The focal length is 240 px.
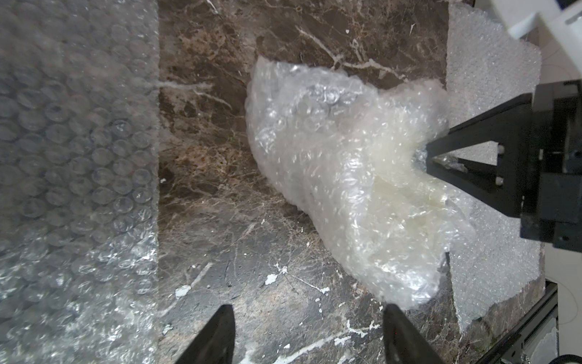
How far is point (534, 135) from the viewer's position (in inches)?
5.05

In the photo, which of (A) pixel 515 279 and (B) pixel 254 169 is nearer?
(B) pixel 254 169

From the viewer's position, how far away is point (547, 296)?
0.481m

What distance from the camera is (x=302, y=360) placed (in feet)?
0.692

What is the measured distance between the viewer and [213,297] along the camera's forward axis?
0.581 ft

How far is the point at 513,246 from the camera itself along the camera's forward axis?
1.295 ft

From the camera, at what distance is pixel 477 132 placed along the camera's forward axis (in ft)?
0.501

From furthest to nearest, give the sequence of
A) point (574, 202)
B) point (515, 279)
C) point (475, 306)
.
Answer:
point (515, 279), point (475, 306), point (574, 202)

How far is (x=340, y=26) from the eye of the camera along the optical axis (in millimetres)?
225

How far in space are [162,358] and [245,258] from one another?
75 millimetres

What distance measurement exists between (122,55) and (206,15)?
0.061 m

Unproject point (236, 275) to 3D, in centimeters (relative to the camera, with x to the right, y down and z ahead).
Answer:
(-3.9, 6.5, 18.5)

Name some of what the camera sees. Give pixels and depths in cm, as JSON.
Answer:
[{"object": "plain cream bowl", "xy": [396, 178], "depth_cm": 17.3}]

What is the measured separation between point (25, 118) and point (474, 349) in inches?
21.08

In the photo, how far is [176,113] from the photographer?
0.542 feet

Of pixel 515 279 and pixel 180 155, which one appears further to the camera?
pixel 515 279

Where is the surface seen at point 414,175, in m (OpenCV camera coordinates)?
(0.097, -0.005, 0.184)

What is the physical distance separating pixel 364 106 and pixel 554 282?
0.708m
